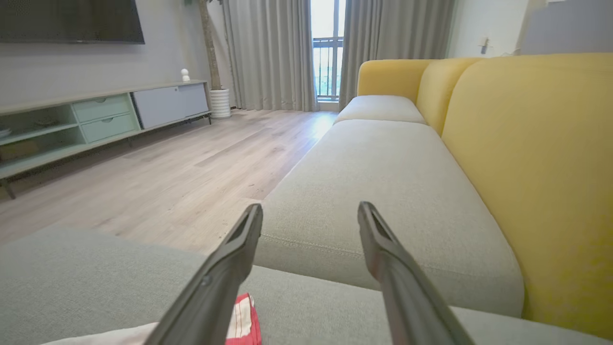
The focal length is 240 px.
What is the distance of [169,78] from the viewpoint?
102.90 inches

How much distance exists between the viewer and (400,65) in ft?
7.351

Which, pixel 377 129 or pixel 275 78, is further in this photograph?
pixel 275 78

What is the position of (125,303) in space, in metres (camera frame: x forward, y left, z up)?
(0.302, 0.240, -0.148)

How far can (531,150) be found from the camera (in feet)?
1.583

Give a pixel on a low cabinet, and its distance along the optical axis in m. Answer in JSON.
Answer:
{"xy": [96, 115], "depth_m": 1.701}

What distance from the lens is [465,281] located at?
15.82 inches

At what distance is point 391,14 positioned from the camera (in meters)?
2.778

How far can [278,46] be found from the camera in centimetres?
330.4

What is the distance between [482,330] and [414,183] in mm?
403

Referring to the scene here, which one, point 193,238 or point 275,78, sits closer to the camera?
point 193,238

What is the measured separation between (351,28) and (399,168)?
304.8 cm

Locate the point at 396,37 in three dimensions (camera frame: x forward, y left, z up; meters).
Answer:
(2.866, -1.110, 1.903)

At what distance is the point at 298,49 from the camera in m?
3.249

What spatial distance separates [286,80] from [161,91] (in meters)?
1.819

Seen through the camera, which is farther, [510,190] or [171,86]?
[171,86]

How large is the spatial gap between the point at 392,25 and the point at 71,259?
3552 mm

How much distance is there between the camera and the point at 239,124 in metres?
2.856

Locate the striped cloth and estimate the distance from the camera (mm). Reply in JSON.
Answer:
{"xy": [241, 318], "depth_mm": 268}
